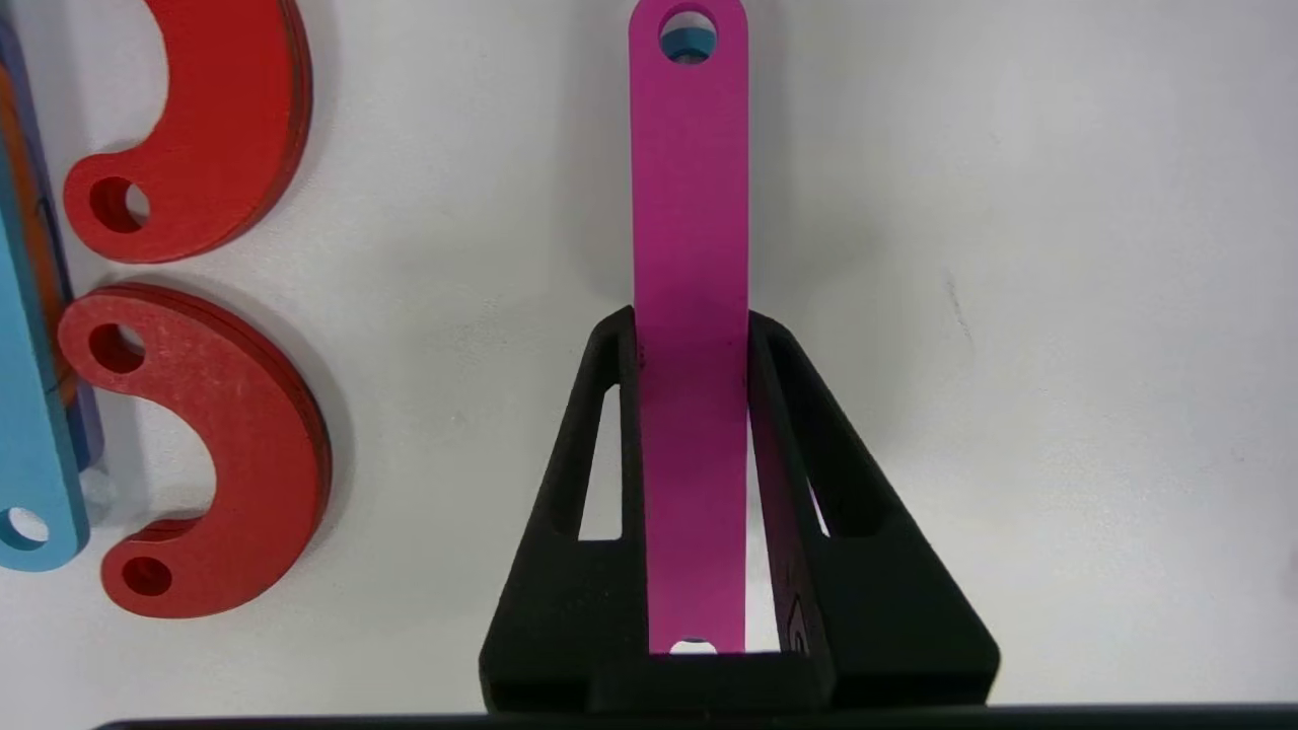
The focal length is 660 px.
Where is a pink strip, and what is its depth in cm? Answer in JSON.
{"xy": [687, 97], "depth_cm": 10.2}
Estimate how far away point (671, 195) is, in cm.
10.6
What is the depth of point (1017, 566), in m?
0.154
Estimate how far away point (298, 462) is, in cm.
12.9
